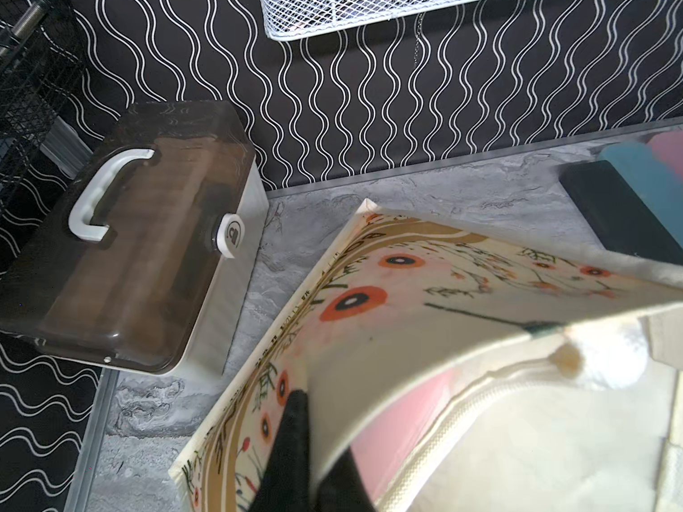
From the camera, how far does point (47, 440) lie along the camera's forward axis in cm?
38.5

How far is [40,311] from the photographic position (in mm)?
263

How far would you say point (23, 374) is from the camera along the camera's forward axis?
14.22 inches

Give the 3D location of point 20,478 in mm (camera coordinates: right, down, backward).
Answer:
(-394, 256, -347)

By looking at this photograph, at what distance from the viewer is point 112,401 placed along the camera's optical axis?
1.380ft

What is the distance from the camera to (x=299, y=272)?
502 millimetres

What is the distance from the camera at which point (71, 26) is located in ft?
1.090

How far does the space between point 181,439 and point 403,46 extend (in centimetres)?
59.9

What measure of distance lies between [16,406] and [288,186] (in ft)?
1.652

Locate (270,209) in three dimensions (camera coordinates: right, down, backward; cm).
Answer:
(-14.0, -8.6, -57.0)

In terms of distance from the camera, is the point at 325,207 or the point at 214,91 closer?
the point at 214,91

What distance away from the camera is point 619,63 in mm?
519

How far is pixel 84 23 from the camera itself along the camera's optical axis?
34.5 centimetres

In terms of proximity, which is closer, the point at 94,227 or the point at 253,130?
the point at 94,227

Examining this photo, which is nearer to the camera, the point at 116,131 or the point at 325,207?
the point at 116,131

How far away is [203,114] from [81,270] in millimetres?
230

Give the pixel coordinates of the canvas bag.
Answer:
(403, 286)

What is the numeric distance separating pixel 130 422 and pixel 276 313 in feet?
0.792
